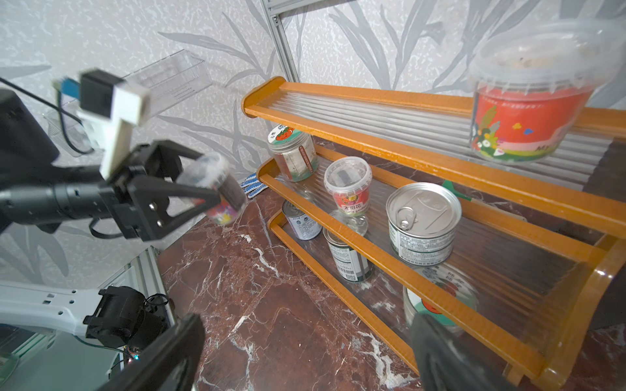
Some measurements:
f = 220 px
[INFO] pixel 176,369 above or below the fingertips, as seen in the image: below
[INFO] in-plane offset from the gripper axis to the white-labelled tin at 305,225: left 5 mm, then down 185 mm
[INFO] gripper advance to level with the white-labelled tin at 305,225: 352 mm
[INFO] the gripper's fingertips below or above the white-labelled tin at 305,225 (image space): below
